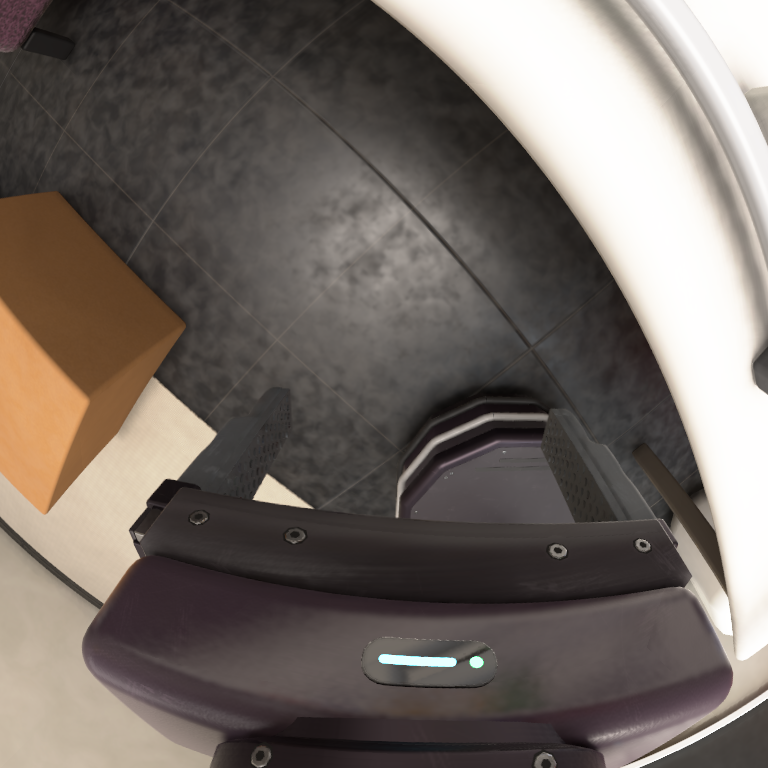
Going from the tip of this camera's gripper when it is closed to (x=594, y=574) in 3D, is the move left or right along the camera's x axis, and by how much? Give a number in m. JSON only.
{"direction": "right", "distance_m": 0.024}

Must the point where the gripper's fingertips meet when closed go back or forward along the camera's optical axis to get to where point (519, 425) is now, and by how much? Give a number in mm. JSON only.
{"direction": "forward", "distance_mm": 642}

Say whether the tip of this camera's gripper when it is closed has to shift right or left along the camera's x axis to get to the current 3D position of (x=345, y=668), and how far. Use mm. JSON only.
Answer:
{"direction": "left", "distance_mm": 20}

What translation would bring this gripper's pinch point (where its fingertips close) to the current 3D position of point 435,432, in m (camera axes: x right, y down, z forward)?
(0.105, 0.098, 0.732)

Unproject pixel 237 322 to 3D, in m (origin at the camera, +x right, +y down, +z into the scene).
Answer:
(-0.363, -0.152, 0.910)

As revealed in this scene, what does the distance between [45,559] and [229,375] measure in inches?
80.21

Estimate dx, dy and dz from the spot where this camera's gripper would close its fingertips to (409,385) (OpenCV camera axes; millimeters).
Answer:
(49, -11, 818)

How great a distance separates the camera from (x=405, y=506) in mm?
825

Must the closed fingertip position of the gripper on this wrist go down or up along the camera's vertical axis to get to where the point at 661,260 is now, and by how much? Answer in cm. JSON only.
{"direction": "up", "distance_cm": 6.3}

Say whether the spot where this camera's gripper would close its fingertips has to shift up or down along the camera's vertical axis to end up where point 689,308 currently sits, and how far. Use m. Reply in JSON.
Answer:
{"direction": "up", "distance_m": 0.047}

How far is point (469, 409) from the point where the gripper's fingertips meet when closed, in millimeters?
758

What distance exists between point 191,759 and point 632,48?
10.175ft

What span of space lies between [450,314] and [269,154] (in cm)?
55.9

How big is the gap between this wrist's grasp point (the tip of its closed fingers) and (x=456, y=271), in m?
0.753

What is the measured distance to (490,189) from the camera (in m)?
0.762

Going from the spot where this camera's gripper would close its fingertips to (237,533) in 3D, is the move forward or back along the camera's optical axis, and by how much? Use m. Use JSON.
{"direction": "back", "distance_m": 0.096}

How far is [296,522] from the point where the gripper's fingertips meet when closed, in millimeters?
97

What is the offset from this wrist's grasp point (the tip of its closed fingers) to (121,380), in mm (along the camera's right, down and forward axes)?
(-544, -22, 499)

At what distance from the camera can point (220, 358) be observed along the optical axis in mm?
954

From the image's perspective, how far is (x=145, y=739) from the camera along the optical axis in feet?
4.306
